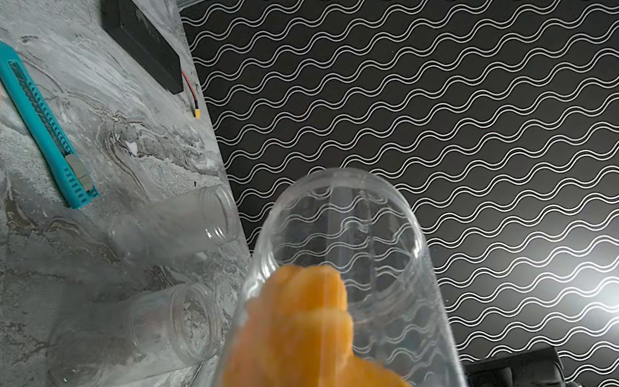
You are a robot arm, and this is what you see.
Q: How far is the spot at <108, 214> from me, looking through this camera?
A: approx. 16.8 inches
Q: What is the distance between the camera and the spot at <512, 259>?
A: approx. 28.7 inches
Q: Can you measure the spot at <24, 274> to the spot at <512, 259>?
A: approx. 30.2 inches
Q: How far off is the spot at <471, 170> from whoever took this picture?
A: approx. 29.4 inches
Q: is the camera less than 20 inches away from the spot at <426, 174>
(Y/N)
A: N
